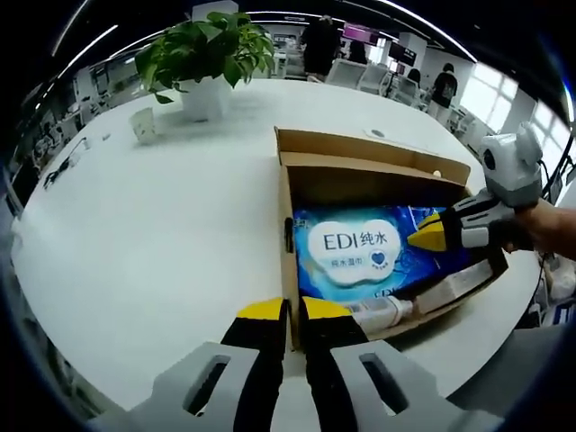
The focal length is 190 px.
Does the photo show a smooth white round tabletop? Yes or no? Yes
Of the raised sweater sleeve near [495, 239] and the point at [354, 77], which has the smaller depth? No raised sweater sleeve visible
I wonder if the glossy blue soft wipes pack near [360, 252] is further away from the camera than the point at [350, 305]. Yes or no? Yes
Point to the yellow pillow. Not found
